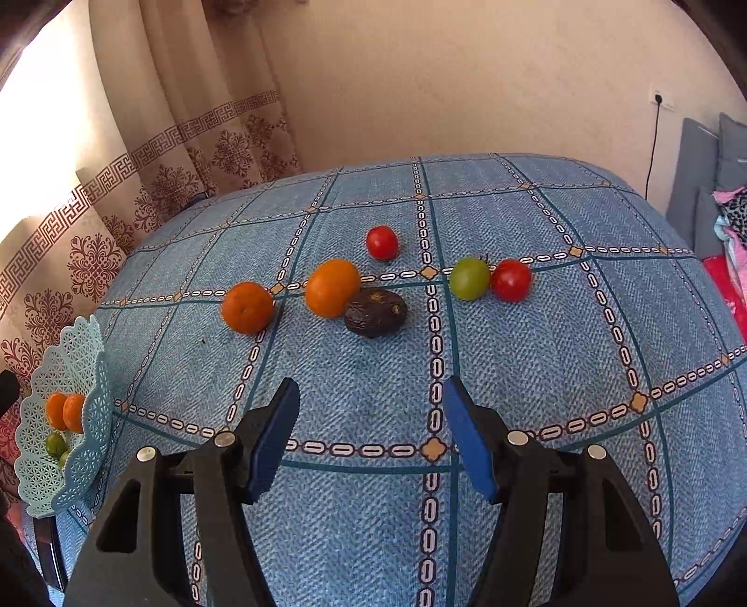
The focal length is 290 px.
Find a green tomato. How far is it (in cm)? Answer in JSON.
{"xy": [470, 275], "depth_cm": 17.6}
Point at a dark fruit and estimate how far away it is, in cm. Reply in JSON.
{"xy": [374, 313], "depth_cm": 16.6}
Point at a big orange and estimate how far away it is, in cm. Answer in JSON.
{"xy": [335, 281], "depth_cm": 18.6}
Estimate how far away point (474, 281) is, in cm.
17.5
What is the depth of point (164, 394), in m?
0.176
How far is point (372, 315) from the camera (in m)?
0.166
